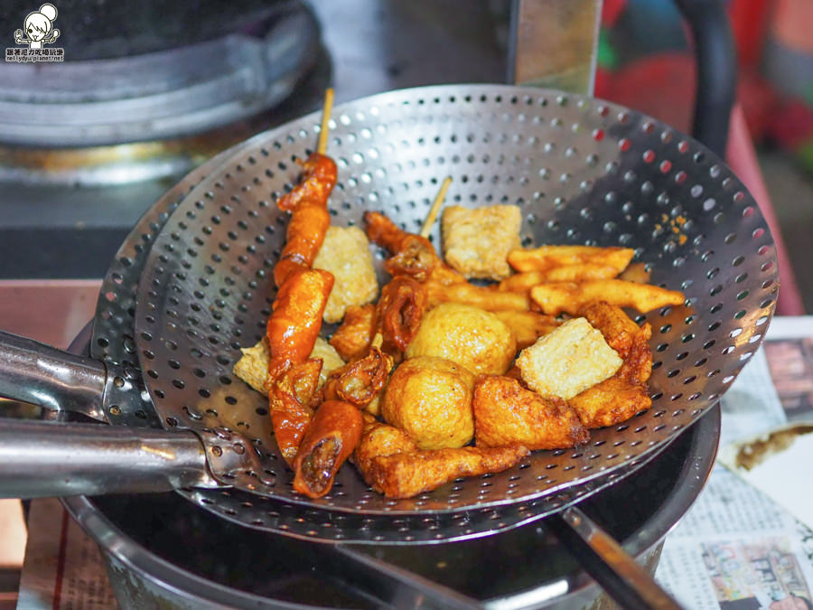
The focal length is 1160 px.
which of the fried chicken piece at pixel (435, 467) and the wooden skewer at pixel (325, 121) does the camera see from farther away The wooden skewer is deeper.
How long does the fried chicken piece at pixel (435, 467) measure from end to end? I'd say 6 cm.
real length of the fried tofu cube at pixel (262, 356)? Around 5 cm long.
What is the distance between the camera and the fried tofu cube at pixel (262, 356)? About 50 cm.
